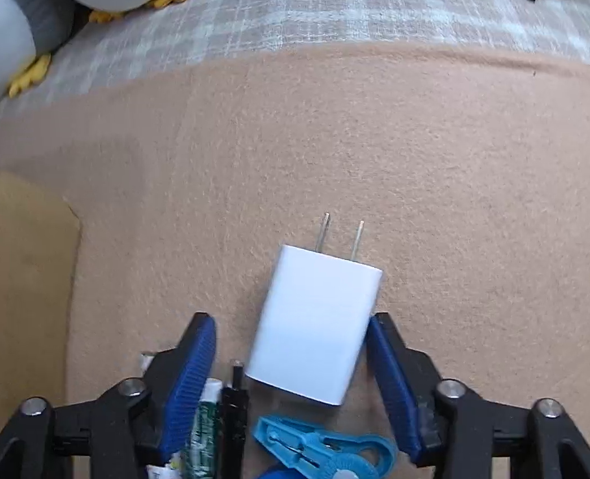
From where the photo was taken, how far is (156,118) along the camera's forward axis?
174 mm

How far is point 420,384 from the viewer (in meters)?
0.08

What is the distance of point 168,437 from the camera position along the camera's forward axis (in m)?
0.07

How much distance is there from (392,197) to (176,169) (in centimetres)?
10.2

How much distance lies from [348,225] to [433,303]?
45 mm

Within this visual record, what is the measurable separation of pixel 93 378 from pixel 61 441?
0.10 metres

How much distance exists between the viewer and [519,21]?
0.479 feet

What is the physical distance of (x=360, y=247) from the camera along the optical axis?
0.13 m

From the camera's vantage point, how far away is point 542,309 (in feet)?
0.36

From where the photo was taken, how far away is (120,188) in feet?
0.55

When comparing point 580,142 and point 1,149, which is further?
point 1,149

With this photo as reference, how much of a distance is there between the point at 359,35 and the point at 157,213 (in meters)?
0.14

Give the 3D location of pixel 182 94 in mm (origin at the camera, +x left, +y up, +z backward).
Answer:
(62, 80, -174)

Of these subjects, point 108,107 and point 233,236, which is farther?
point 108,107

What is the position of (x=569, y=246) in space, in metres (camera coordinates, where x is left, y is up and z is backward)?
(-0.116, -0.004, -0.114)

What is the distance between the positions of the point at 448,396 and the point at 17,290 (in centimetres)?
16.3

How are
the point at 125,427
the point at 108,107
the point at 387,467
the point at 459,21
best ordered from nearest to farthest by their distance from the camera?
the point at 125,427, the point at 387,467, the point at 459,21, the point at 108,107

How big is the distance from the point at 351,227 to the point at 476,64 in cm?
10.9

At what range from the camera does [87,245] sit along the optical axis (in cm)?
16.2

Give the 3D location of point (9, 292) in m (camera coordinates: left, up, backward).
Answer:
(0.120, -0.024, -0.110)

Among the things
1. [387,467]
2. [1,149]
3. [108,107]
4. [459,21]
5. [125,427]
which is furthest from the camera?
[1,149]

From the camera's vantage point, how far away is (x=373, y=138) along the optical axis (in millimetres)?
144

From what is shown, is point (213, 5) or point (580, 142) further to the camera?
point (213, 5)
